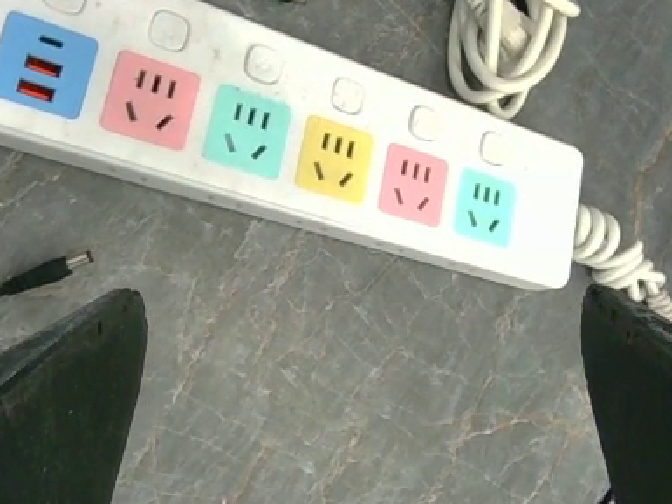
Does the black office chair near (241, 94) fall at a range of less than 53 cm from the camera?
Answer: This photo doesn't show any black office chair.
